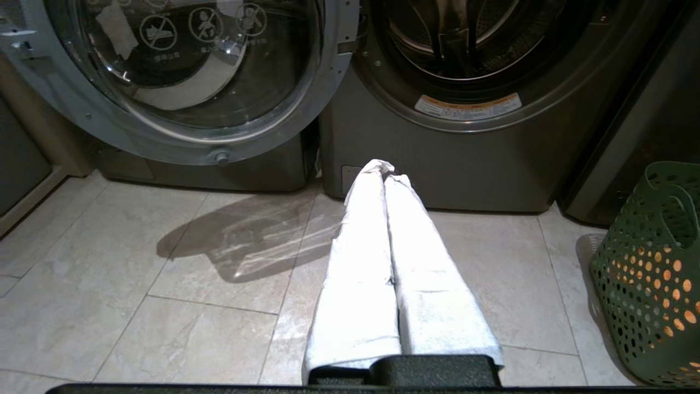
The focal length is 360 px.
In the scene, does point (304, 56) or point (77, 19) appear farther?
point (304, 56)

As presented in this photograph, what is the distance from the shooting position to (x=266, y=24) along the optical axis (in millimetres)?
603

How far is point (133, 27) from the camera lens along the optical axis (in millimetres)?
526

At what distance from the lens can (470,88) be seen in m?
0.818

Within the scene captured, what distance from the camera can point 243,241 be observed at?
38.59 inches

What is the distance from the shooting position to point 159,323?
80.8 centimetres

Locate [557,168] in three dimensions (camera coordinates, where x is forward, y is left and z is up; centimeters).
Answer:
(89.9, -53.9, 8.7)

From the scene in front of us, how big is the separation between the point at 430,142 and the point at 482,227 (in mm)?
318

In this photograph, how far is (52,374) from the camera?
726 millimetres

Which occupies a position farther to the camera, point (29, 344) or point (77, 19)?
point (29, 344)

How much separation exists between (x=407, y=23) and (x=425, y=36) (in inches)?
2.99

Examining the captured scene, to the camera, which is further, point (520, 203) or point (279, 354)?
point (520, 203)

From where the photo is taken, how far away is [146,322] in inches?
31.91

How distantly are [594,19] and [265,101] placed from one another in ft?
2.171

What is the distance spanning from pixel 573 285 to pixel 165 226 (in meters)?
1.109

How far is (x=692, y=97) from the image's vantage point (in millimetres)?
708

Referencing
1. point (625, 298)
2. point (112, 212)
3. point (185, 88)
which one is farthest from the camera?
point (112, 212)

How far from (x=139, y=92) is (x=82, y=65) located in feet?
0.260

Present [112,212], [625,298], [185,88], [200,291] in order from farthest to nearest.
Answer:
[112,212] > [200,291] > [625,298] > [185,88]

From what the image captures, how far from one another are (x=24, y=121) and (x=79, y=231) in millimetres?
352

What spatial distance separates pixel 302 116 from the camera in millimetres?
734

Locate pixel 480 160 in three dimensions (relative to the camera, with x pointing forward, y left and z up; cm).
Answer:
(89.7, -33.8, 10.7)

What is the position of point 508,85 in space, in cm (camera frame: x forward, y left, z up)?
(79.1, -36.2, 26.4)
